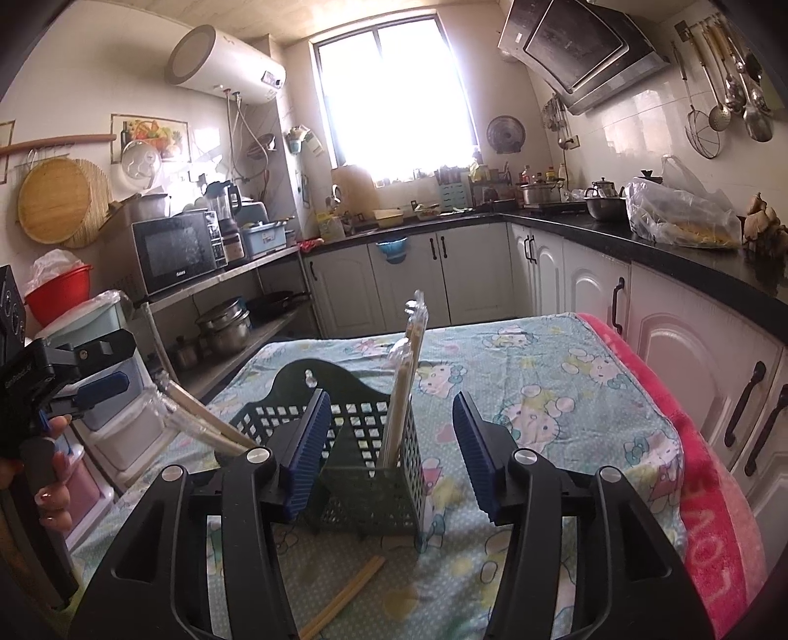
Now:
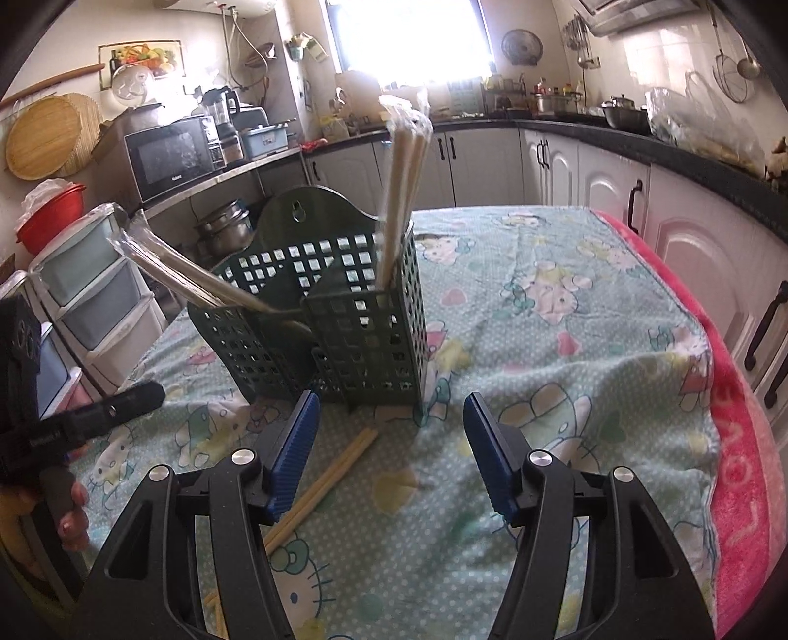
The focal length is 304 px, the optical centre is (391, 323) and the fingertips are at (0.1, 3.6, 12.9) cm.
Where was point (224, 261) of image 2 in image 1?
[241, 403]
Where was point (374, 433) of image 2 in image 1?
[382, 559]
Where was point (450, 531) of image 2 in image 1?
[446, 630]
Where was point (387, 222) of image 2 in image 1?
[393, 413]
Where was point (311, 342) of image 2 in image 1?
[328, 492]
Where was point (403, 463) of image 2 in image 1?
[407, 581]
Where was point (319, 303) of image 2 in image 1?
[335, 472]
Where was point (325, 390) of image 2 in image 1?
[337, 521]
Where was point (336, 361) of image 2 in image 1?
[349, 507]
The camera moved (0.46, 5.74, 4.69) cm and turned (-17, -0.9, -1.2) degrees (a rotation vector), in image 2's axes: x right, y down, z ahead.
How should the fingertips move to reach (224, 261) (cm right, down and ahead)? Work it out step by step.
Same point in image 1: (241, 403)
Lens distortion: too large to triangulate
Depth ≈ 24.4 cm
Right of the camera ≈ -15.3 cm
Down from the camera ≈ -5.7 cm
Offset = (right, down, depth) − fingertips = (-15.3, -5.7, 24.4) − (0.1, 3.6, 12.9) = (-15.4, -9.3, 11.5) cm
Between the fingers? no
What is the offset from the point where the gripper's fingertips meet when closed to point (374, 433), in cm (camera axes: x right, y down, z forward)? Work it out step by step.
Same point in image 1: (382, 559)
Lens distortion: too large to triangulate
Depth ≈ 20.9 cm
Right of the camera ≈ -1.3 cm
Down from the camera ≈ 7.9 cm
Offset = (right, down, depth) − fingertips = (-1.3, 7.9, 20.9) − (0.1, 3.6, 12.9) = (-1.4, 4.3, 8.0) cm
Between the fingers? no
